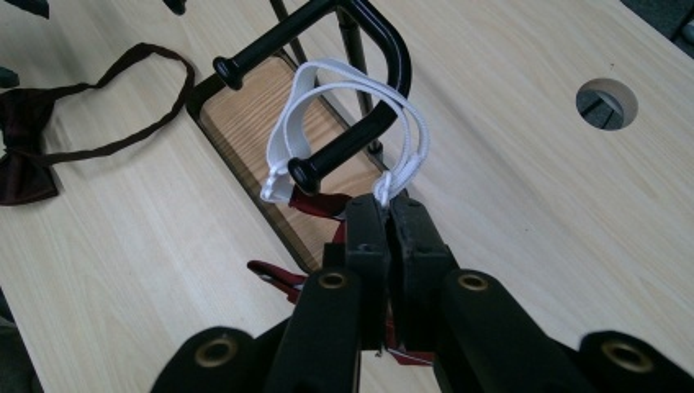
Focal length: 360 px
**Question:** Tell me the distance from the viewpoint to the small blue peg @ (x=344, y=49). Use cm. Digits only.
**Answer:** Small blue peg not found.

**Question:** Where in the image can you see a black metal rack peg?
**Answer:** (x=303, y=172)

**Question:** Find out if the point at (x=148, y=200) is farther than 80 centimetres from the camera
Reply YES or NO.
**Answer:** NO.

